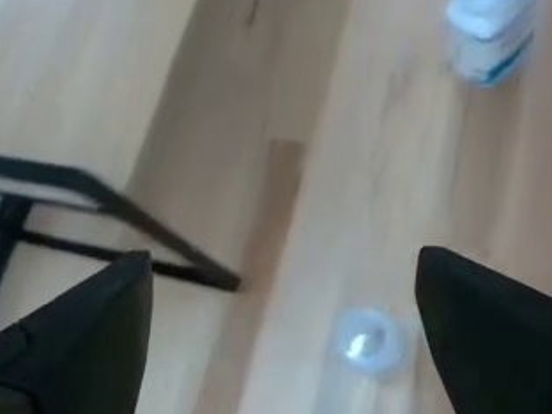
farther item, the surface at (x=62, y=333) vs the surface at (x=27, y=96): the surface at (x=27, y=96)
farther item, the surface at (x=276, y=57) vs the surface at (x=386, y=222): the surface at (x=276, y=57)
the surface at (x=384, y=80) depth estimate: 41 centimeters
the surface at (x=195, y=195) z-depth: 42 centimeters
the surface at (x=459, y=53) distance from viewpoint: 37 centimeters
